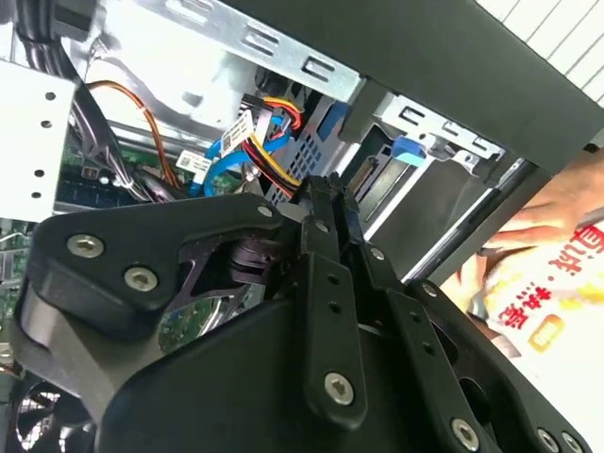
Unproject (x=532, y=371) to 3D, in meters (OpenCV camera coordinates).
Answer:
(0.408, 0.257, 0.650)

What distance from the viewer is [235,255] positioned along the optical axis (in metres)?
0.109

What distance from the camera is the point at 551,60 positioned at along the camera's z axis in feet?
1.202

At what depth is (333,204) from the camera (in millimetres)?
153

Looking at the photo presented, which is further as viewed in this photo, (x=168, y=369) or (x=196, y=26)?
(x=196, y=26)

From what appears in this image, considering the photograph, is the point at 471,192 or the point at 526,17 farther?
the point at 526,17

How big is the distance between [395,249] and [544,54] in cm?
26.8

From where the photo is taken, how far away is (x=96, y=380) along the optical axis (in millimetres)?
62

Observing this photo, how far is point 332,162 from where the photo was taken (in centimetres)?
19.3

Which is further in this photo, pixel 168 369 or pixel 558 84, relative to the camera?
pixel 558 84

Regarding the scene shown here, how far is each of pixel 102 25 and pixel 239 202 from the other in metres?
0.202

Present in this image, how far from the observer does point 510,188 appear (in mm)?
197

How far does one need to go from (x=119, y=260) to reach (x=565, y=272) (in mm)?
752

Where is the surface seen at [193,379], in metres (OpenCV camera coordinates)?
(-0.017, 0.025, 0.060)

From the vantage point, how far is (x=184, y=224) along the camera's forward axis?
88mm

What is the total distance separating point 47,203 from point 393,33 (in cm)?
13.7

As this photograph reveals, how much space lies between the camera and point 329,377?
63 mm
